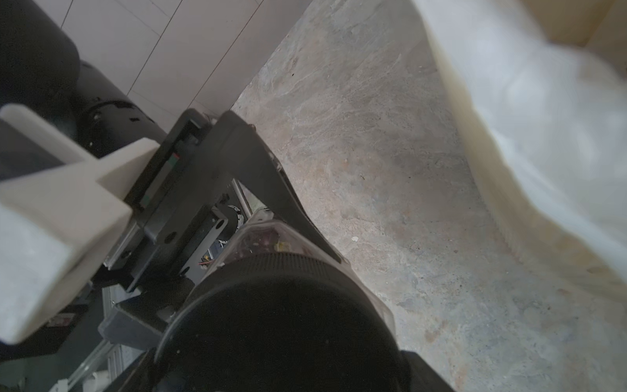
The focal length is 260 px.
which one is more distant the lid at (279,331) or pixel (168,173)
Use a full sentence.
Of the lid at (279,331) and pixel (168,173), the more distant from the viewpoint is pixel (168,173).

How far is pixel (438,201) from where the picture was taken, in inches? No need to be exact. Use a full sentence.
Looking through the camera, pixel (438,201) is about 14 in away.

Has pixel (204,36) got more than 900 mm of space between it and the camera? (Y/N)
N

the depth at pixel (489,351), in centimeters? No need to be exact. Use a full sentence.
The depth of pixel (489,351) is 28 cm.

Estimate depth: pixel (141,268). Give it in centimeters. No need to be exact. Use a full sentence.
In camera coordinates, pixel (141,268) has a depth of 13 cm.

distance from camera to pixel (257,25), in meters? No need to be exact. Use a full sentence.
Measured from the camera, pixel (257,25) is 0.60 m away.

